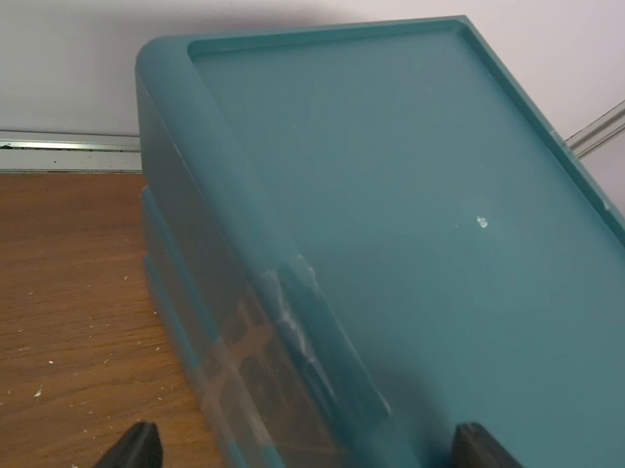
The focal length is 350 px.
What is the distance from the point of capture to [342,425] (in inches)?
3.48

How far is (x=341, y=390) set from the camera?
90mm

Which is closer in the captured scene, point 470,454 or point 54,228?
point 470,454

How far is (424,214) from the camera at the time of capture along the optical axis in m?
0.132

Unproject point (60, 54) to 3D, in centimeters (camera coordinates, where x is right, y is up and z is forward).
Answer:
(-18.6, 12.5, 25.9)

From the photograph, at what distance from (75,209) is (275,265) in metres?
0.288

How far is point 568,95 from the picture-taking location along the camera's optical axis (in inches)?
18.46

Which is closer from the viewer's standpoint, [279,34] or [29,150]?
[279,34]

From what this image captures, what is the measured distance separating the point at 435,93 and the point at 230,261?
123 millimetres

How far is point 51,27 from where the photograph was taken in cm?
24.1

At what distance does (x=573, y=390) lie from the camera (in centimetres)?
12.6

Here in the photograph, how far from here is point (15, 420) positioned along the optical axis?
0.239 m

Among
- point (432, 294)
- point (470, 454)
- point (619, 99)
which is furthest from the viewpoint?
point (619, 99)

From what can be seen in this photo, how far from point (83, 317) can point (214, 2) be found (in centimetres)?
24.2

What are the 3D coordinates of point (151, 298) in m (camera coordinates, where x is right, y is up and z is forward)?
(-0.127, -0.047, 0.282)

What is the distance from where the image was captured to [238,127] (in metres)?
0.116

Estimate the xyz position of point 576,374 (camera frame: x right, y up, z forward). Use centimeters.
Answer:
(9.5, -4.7, 12.9)

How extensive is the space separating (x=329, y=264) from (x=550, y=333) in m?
0.090

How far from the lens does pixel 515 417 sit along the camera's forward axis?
11.2 centimetres

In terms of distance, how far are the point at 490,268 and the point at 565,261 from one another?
45 millimetres

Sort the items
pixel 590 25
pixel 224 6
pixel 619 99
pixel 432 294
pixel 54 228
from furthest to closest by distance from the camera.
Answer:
pixel 619 99, pixel 590 25, pixel 54 228, pixel 224 6, pixel 432 294

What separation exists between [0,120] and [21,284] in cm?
13.6
